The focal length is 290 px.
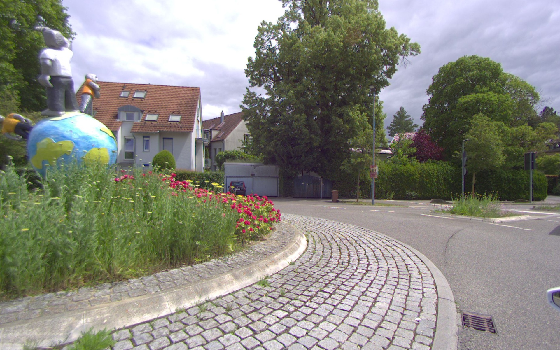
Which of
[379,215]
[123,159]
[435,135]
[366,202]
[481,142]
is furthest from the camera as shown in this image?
[435,135]

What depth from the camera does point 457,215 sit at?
42.5ft

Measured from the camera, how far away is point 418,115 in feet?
121

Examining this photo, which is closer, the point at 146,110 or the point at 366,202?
the point at 366,202

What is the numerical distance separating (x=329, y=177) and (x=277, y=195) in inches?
200

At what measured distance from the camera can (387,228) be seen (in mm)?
9127

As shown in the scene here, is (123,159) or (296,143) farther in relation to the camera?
(123,159)

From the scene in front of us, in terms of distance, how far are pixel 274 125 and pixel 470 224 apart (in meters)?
18.2

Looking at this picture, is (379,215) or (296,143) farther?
(296,143)

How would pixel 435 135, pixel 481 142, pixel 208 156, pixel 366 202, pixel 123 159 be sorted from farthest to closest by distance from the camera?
pixel 208 156 > pixel 435 135 > pixel 123 159 > pixel 481 142 > pixel 366 202

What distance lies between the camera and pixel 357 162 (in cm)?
2343

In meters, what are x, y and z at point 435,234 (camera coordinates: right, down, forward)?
(4.36, 1.57, 8.17)

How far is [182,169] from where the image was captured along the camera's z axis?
2493 cm

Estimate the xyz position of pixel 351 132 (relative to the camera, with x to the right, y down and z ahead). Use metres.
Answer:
(6.08, -3.75, 25.31)

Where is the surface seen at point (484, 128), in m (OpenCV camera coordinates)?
(17.06, -3.97, 24.22)

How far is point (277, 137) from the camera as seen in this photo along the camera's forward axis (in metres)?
26.7

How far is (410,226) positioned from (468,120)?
26303 millimetres

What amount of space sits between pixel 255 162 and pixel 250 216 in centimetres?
2488

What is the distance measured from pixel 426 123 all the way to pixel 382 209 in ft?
76.6

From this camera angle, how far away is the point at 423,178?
28455mm

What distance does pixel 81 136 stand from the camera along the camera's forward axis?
6.69 metres

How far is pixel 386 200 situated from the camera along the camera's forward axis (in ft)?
78.2

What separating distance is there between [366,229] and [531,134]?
94.1 ft
